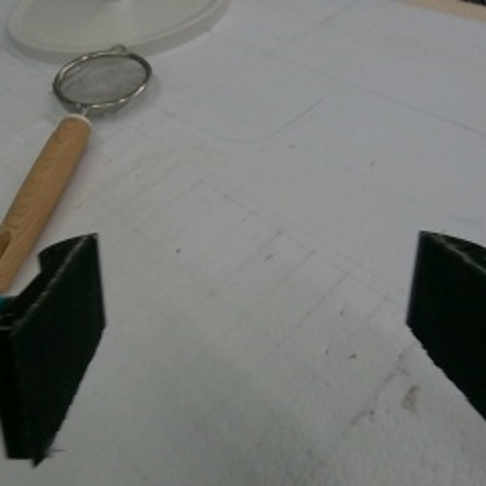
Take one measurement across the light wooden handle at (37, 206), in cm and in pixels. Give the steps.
True size ≈ 1.9 cm
Opposite edges: (17, 196), (49, 213)
Apparent size = √((49 − 17)² + (213 − 196)²) = 36 px
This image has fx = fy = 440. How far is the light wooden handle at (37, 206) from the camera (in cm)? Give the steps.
Depth = focal length × true size / apparent size = 440 × 1.9 / 36 = 23.2 cm
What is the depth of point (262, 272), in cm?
20.4
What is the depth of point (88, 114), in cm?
30.3
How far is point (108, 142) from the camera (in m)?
0.284
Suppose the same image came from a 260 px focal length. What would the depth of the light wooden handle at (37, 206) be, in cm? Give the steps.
Depth = focal length × true size / apparent size = 260 × 1.9 / 36 = 13.7 cm
